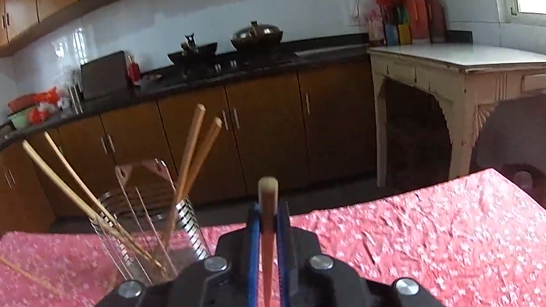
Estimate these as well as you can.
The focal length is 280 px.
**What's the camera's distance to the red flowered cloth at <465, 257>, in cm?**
The depth is 28.9 cm.

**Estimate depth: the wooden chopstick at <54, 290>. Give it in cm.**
32.0 cm.

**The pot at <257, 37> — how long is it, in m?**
It's 0.284 m long.

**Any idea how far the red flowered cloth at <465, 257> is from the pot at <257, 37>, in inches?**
They're about 56.9 in apart.

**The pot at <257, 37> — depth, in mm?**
It's roughly 1483 mm from the lens.

